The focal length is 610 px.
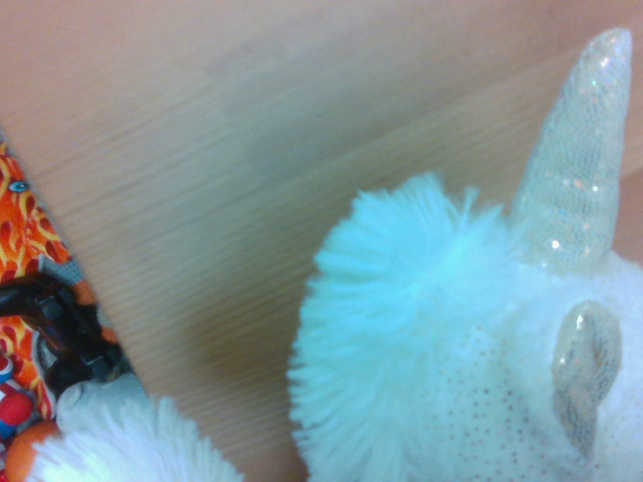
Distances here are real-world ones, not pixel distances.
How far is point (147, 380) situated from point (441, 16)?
14.0 centimetres

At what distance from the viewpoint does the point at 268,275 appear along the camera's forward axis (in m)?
0.187

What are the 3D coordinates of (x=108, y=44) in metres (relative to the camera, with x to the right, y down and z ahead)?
(-0.061, -0.054, 0.173)

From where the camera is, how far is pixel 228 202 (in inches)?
7.22

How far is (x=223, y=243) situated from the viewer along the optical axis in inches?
7.32

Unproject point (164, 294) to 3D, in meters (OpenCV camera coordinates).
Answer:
(-0.049, 0.019, 0.189)

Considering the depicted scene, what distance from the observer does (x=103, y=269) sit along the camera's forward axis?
0.188 m

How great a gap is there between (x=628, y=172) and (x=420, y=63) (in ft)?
0.233

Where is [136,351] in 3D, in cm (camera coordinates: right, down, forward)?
(-5.9, 3.7, 19.2)

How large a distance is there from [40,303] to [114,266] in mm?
474

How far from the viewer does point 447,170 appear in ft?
0.598

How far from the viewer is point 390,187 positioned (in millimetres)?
183

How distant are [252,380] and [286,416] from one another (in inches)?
0.62

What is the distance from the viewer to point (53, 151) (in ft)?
0.591

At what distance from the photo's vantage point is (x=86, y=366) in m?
0.620

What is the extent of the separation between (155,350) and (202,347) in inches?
0.60

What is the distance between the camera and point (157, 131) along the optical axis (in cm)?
17.9
